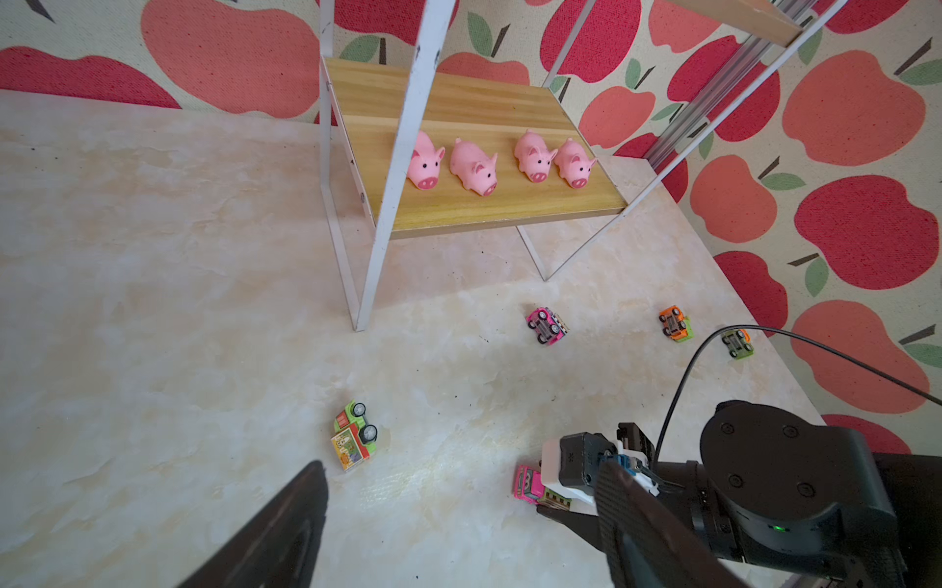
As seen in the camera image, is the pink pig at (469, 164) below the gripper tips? no
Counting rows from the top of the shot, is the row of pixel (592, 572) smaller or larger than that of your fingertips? larger
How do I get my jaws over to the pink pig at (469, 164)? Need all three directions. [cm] 0.4 cm right, then 4.9 cm up, then 23.3 cm forward
